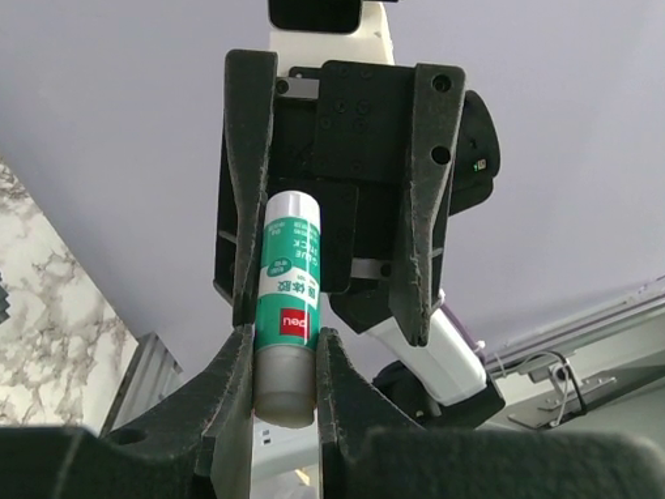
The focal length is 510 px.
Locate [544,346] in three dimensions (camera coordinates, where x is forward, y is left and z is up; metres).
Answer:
(0.867, -0.356, -0.164)

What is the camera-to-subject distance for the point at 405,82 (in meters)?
0.216

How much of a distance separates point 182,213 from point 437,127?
1.977 feet

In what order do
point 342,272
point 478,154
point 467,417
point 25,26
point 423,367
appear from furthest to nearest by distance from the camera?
1. point 25,26
2. point 467,417
3. point 423,367
4. point 478,154
5. point 342,272

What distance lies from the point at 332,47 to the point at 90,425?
0.565 metres

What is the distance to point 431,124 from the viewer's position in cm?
20.6

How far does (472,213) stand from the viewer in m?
0.780

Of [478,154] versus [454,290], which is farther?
[454,290]

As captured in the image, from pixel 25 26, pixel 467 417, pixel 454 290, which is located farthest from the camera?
pixel 454 290

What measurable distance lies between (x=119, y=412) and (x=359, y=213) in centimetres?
58.6

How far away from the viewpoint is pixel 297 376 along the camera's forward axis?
0.102 meters

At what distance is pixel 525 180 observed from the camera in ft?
2.506

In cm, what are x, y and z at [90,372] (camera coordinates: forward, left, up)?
(64.7, 31.6, -16.1)

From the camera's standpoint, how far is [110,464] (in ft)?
0.102

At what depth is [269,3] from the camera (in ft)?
0.743

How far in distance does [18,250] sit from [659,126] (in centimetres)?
87.2

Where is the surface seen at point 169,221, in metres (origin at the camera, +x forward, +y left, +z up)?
(0.751, 0.241, 0.041)

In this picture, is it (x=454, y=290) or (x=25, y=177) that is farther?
(x=454, y=290)

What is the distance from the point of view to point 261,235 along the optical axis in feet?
0.569

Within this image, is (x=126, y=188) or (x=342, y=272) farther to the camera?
(x=126, y=188)

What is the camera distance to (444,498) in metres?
0.030

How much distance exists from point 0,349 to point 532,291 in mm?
759

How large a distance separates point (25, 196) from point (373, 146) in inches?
24.75
